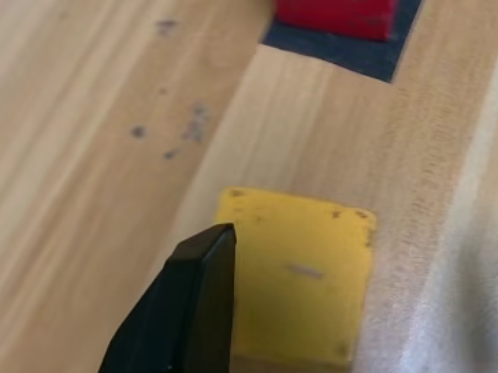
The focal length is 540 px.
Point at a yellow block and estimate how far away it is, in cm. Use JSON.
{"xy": [304, 249], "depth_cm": 14.0}
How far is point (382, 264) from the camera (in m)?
0.17
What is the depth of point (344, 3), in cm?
17.4
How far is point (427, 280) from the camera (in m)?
0.17
